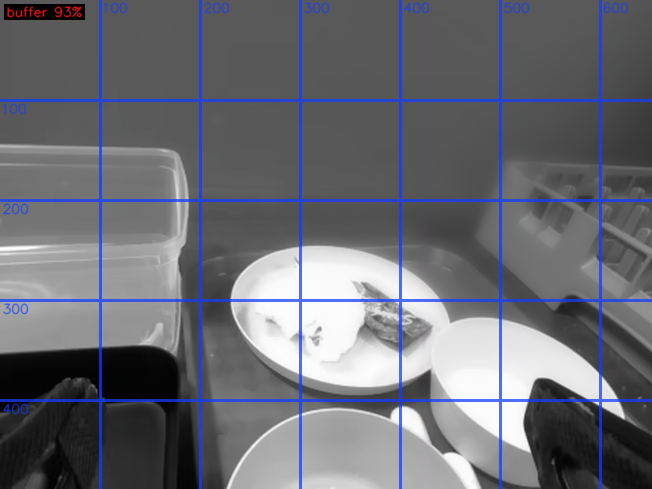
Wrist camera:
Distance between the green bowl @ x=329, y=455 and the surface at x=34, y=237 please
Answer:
about 352 mm
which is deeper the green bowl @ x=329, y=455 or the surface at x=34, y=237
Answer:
the surface at x=34, y=237
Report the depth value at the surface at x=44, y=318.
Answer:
about 294 mm
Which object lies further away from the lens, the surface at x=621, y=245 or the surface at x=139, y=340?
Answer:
the surface at x=621, y=245
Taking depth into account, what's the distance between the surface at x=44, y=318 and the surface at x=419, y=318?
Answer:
about 286 mm
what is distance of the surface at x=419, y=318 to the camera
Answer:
about 381 mm
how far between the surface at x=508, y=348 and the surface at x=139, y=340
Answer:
about 277 mm
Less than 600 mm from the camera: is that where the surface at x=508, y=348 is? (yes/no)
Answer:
yes
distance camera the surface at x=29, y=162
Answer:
about 376 mm
